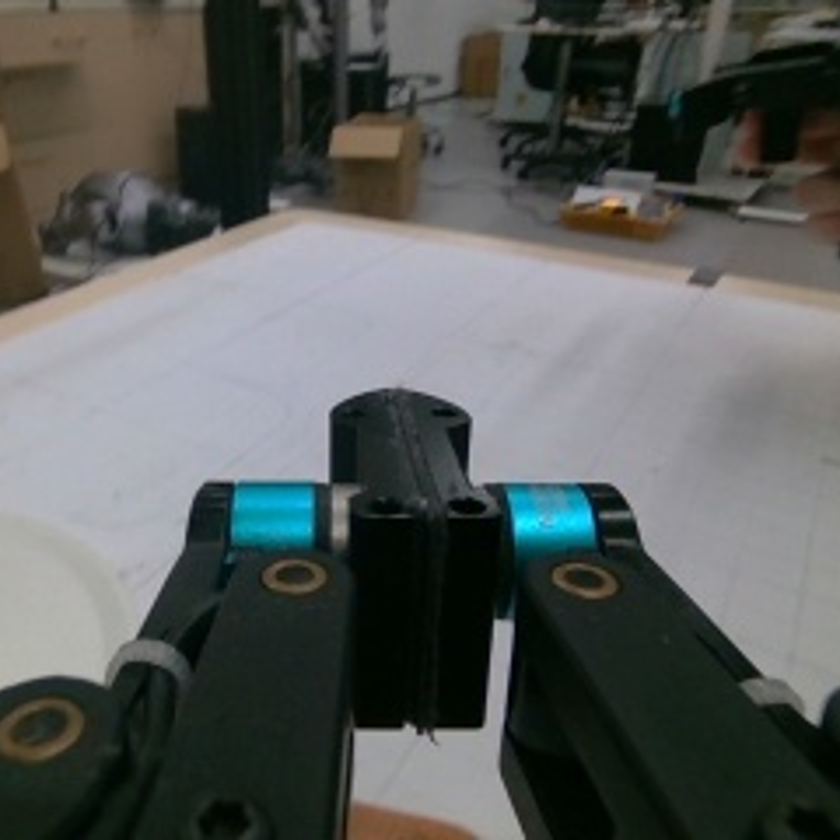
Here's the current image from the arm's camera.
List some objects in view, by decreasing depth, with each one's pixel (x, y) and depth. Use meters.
1. cardboard box: [477, 54]; 5.191 m
2. office chair: [600, 75]; 3.831 m
3. cardboard box: [376, 159]; 3.007 m
4. orange tray: [579, 218]; 2.961 m

